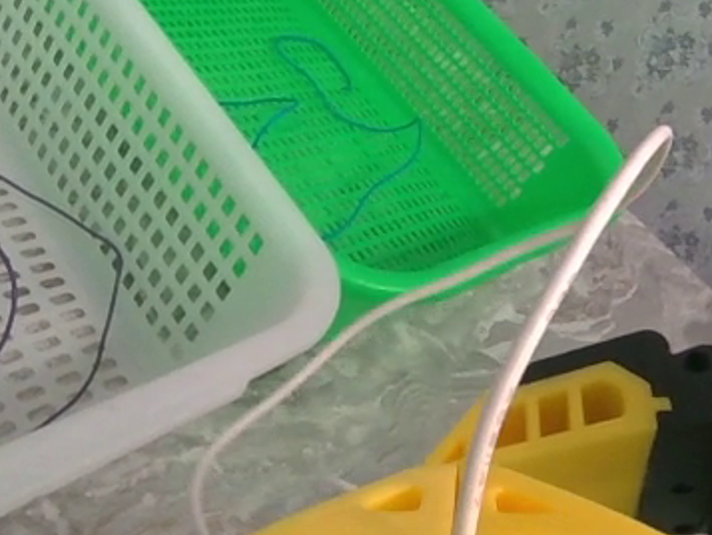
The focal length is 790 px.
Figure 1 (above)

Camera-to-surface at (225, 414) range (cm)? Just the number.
36.7
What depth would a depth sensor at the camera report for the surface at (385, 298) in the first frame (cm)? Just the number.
32.2
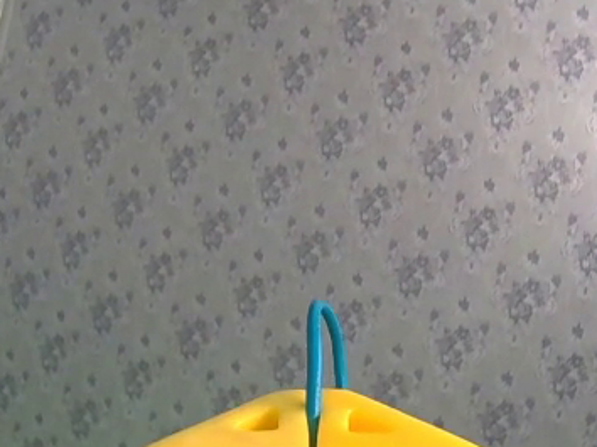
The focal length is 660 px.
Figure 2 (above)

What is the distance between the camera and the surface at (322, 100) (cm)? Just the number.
73.7
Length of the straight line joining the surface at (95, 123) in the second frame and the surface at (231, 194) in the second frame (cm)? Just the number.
19.7
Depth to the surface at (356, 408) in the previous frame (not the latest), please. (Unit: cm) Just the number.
39.7
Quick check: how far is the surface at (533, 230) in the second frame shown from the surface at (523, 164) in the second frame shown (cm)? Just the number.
6.9
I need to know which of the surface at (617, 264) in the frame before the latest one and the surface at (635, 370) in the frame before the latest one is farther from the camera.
surface at (617, 264) in the frame before the latest one
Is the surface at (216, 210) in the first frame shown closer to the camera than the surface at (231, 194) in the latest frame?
Yes.
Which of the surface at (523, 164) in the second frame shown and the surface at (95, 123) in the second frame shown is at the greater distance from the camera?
surface at (95, 123) in the second frame shown
